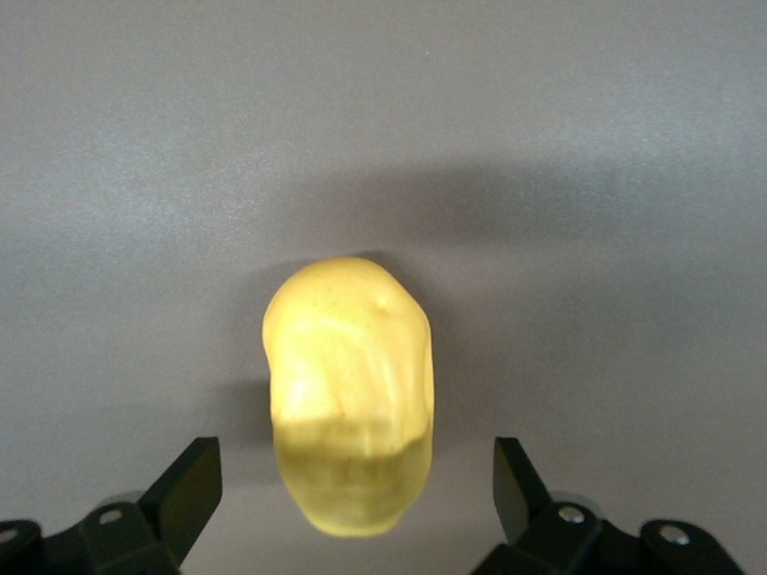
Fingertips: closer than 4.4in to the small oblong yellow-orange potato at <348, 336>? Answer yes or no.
yes
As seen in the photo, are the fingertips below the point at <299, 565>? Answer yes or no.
no
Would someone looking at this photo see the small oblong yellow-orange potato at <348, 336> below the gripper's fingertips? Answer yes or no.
no
